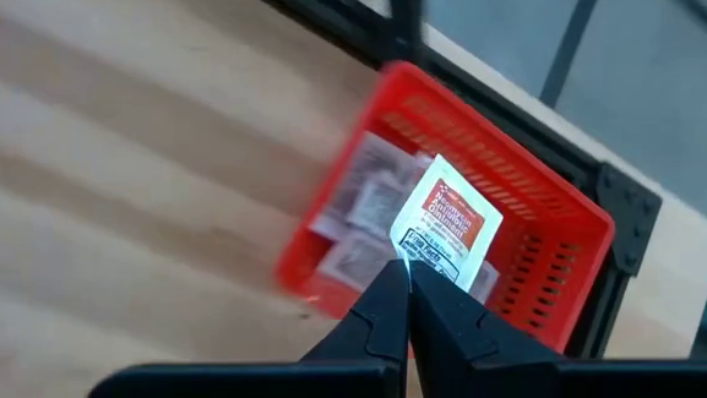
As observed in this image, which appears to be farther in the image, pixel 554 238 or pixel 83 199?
pixel 554 238

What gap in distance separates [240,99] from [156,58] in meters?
0.04

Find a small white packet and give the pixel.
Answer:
[446,225]

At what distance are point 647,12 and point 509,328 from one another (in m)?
1.60

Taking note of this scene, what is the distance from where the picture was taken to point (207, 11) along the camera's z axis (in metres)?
0.21

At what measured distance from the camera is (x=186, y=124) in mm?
212

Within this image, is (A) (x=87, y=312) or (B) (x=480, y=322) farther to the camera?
(A) (x=87, y=312)

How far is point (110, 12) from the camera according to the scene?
0.663 feet

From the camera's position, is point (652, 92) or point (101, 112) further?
point (652, 92)

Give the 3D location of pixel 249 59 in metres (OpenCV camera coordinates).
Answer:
(-0.056, -0.076, 0.221)

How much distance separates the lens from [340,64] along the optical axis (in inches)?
9.21

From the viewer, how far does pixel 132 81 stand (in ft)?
0.67

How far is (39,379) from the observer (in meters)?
0.19

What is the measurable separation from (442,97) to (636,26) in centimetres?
141.8

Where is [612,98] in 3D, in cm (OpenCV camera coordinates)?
(78.4, -30.5, 116.7)

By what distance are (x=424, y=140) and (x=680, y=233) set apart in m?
0.25

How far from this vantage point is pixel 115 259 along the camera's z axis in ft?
0.67

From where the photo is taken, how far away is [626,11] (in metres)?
1.20
